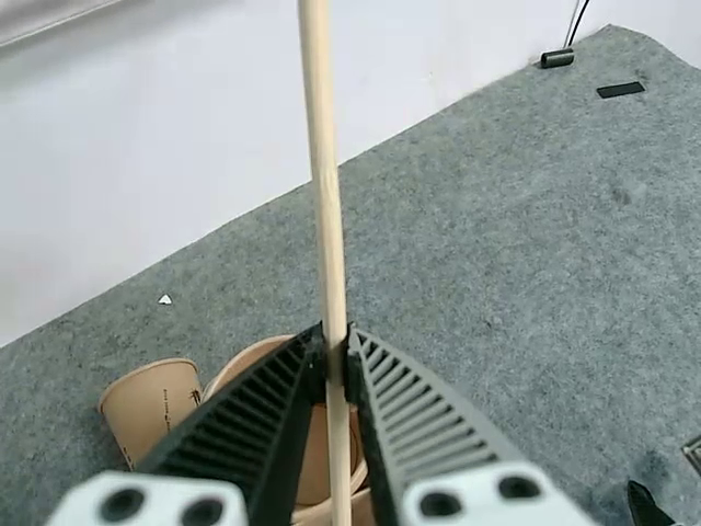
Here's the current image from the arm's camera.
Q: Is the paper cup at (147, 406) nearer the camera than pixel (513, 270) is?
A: yes
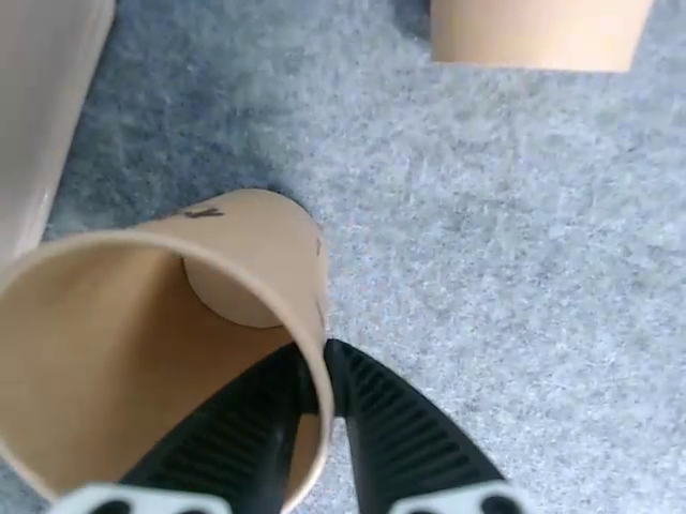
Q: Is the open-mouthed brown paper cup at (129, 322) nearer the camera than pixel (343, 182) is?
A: yes
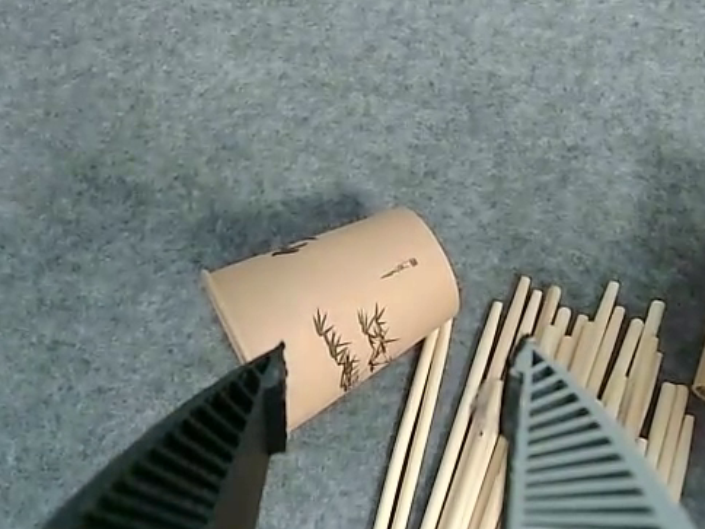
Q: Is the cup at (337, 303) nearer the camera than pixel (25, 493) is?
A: yes
